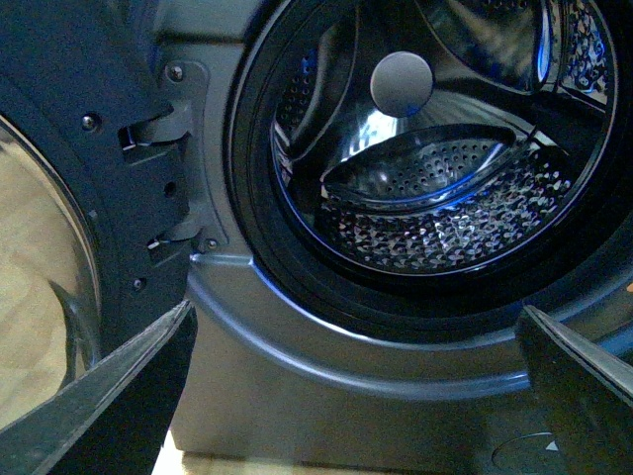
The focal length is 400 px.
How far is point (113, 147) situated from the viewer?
248 millimetres

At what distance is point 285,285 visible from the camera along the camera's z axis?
39.9 centimetres

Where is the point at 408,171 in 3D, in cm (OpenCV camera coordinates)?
(17.5, -13.5, 74.5)

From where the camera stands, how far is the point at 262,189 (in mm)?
356

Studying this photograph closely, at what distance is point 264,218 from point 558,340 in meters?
0.305

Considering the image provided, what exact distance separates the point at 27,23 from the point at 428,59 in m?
0.645

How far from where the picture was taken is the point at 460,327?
437 mm

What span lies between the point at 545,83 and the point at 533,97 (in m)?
0.036

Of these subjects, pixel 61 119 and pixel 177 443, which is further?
pixel 177 443

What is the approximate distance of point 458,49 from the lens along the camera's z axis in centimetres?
68.4

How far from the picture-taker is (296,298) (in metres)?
0.419

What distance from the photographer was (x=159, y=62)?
281 mm

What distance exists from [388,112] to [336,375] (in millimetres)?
516

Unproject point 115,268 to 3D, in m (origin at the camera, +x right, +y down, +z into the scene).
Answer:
(-0.140, 0.018, 0.273)

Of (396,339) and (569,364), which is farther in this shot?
(396,339)

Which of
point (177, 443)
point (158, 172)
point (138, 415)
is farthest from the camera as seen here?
point (177, 443)

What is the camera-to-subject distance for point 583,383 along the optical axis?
76 mm
